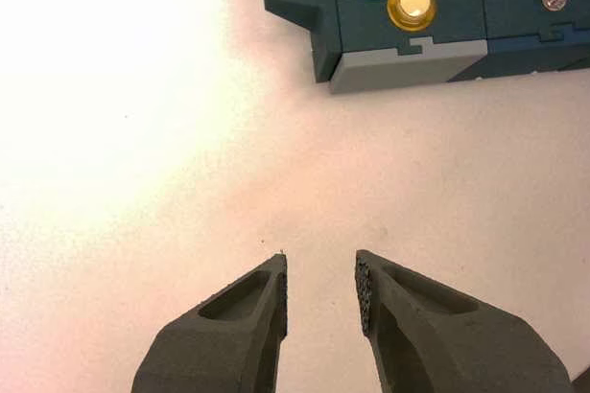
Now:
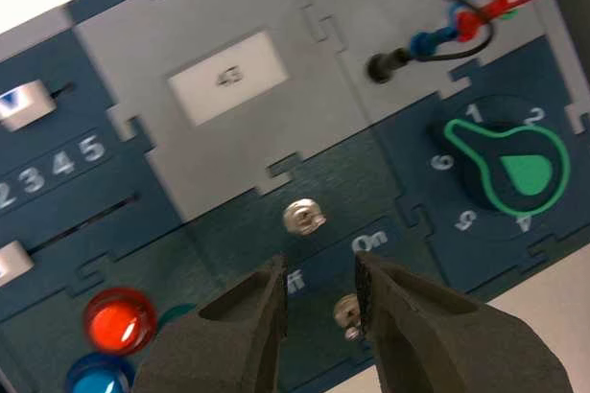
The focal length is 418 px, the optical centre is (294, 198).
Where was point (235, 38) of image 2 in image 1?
out of view
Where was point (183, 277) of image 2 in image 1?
out of view
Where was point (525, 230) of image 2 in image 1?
out of view
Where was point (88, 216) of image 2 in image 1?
out of view
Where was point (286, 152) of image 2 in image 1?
out of view
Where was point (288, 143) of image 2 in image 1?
out of view
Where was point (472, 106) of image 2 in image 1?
out of view
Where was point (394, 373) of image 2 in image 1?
on the gripper
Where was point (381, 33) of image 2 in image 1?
out of view
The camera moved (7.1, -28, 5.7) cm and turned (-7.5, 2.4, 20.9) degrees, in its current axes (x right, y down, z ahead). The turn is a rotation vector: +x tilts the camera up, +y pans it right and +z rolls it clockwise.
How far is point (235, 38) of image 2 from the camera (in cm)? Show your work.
In image 1: out of view, so can't triangulate
Depth ~ 18.8 cm
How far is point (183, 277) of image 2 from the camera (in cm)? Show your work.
In image 1: out of view, so can't triangulate
Depth ~ 19.6 cm
